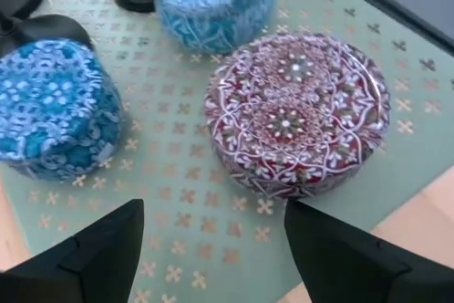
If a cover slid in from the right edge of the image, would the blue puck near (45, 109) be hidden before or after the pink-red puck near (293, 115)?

After.

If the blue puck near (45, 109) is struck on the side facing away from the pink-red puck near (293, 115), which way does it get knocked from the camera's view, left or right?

Right.

